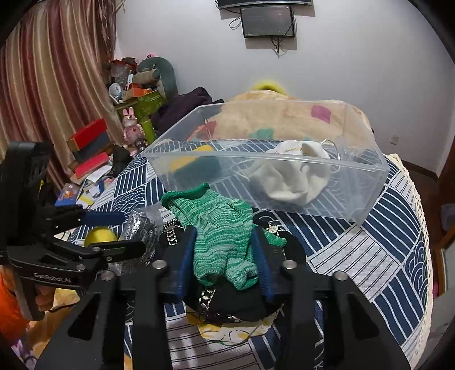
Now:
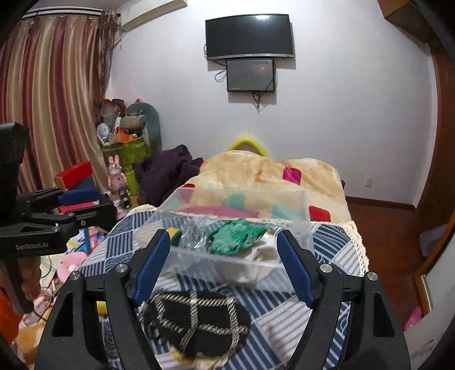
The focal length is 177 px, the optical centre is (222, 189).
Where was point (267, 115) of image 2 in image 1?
[288, 60]
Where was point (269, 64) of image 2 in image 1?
[286, 10]
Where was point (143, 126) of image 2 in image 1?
[157, 79]
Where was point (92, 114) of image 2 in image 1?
[102, 77]
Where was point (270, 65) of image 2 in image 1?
[287, 11]
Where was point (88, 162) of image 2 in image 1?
[101, 120]
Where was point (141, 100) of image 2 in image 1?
[152, 55]
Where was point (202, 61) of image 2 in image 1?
[214, 10]
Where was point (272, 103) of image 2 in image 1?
[293, 48]
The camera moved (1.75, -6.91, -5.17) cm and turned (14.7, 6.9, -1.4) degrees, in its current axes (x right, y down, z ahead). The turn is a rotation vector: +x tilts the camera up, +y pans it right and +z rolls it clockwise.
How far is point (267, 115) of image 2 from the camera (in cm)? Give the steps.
Match in image 1: (288, 60)
Lens distortion: too large to triangulate
Depth ~ 134.2 cm
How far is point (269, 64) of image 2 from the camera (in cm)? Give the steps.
Match in image 1: (286, 10)
Lens distortion: too large to triangulate
Depth ~ 106.8 cm
